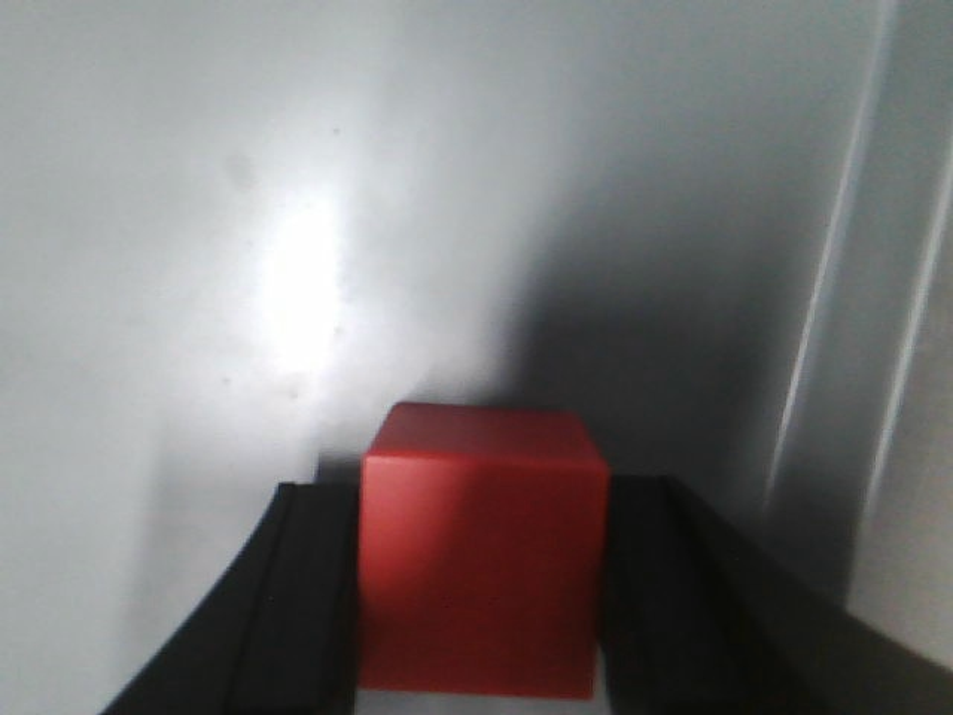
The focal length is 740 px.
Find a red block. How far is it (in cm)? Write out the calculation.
Pixel: (484, 499)
Edges: (359, 544), (600, 557)
Span in the image = sqrt((600 - 359)^2 + (557 - 544)^2) = 241 px
True span: about 3.4 cm
Distance from the camera = focal length * true span / span in the image = 740 * 3.4 / 241 = 10.4 cm
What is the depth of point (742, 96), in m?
0.14
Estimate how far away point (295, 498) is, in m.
0.11
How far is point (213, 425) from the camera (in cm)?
14.4
